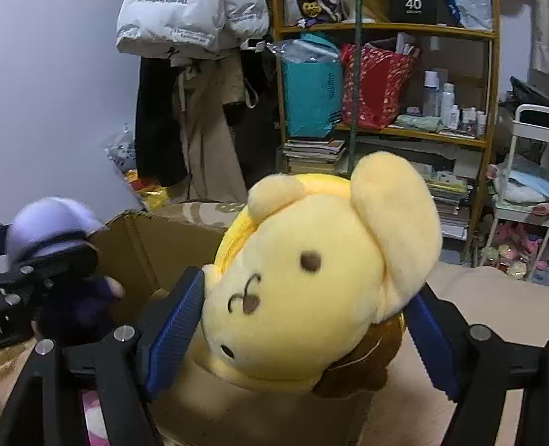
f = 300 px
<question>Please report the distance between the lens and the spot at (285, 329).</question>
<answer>Looks like 8.4 cm.</answer>
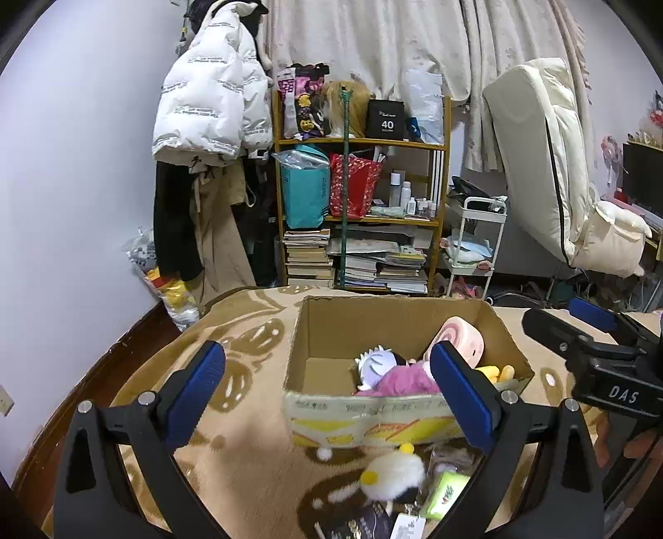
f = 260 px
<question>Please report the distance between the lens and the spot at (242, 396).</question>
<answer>Looks like 29.7 cm.</answer>
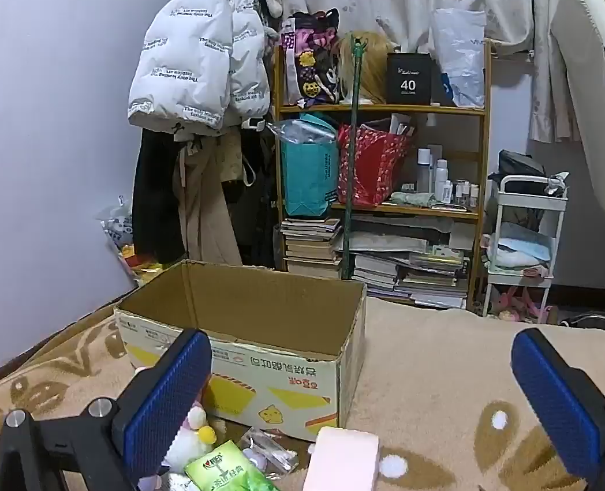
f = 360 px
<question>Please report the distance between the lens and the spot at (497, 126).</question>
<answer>Looks like 110.7 cm.</answer>
